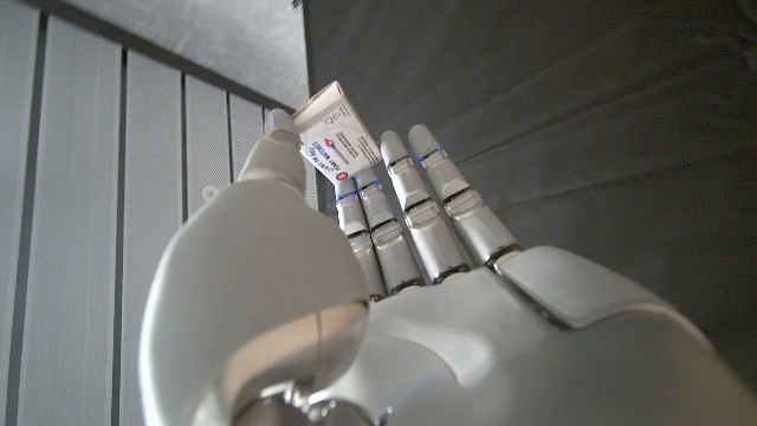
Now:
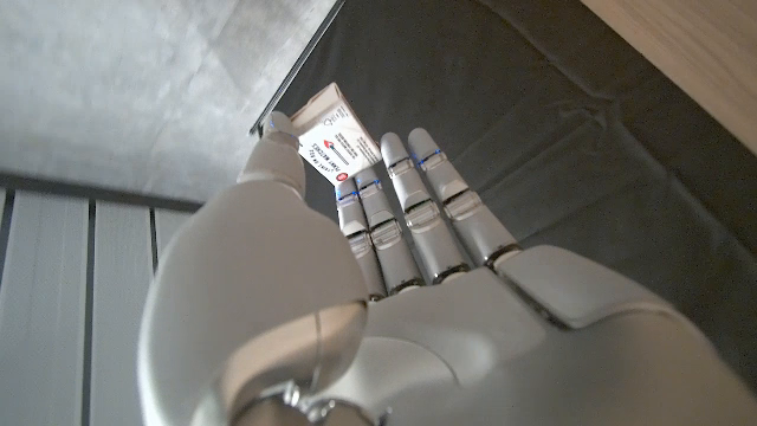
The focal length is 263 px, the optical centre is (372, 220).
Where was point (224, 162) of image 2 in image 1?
[260, 38]
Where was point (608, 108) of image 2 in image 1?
out of view
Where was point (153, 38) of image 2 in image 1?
out of view
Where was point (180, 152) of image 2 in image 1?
[215, 12]
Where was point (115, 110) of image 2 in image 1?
out of view
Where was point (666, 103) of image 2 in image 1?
out of view
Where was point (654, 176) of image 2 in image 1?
out of view
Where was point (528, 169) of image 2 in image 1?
[619, 107]
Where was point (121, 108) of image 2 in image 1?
out of view
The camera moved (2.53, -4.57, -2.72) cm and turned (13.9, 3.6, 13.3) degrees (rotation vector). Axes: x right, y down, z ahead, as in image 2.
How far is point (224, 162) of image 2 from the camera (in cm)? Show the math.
In image 1: (260, 38)
Lens distortion: small, but non-square pixels can throw off triangulation
Depth ≈ 124.5 cm
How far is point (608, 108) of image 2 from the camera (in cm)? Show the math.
In image 1: out of view, so can't triangulate
Depth ≈ 40.7 cm
